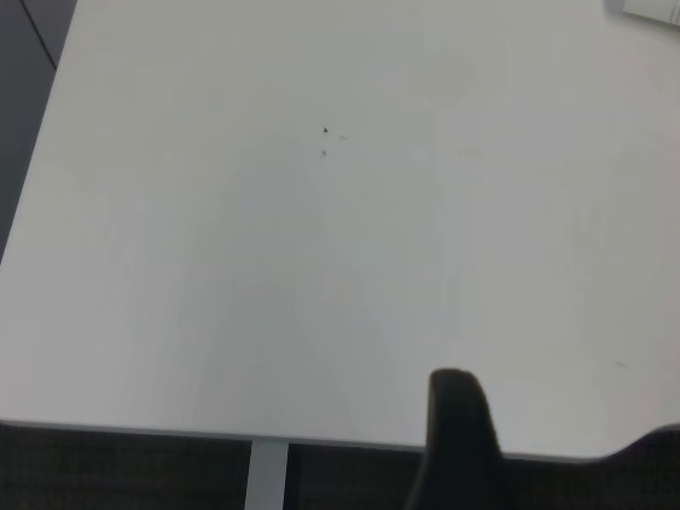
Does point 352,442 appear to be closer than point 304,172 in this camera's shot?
Yes

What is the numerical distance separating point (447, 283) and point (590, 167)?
0.476 ft

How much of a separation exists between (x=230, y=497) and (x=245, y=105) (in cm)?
88.3

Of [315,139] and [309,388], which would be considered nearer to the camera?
[309,388]

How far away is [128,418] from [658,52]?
48.8 cm

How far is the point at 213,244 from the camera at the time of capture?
0.526 m

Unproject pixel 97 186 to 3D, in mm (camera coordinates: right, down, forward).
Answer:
(-179, -51, 548)

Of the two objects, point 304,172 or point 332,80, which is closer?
point 304,172

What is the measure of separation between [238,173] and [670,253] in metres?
0.313

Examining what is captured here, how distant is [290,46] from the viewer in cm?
60.5

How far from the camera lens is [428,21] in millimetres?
615

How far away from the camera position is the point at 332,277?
0.514 meters

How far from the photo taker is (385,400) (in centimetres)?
47.5

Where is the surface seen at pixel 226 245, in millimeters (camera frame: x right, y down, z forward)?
(-81, -6, 525)

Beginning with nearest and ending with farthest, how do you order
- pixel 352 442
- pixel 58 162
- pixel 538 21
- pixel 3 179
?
pixel 352 442
pixel 58 162
pixel 538 21
pixel 3 179

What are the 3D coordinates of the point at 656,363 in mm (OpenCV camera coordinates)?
(205, 70, 485)

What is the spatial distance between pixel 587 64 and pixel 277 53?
24.8 centimetres

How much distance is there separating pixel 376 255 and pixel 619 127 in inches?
8.46

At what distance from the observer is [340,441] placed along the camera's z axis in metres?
0.466

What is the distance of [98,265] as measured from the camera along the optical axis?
520 millimetres

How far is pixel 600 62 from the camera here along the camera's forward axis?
59.4cm

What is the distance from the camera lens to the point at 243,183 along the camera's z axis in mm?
548

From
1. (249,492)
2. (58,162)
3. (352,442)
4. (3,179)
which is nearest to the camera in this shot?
(352,442)
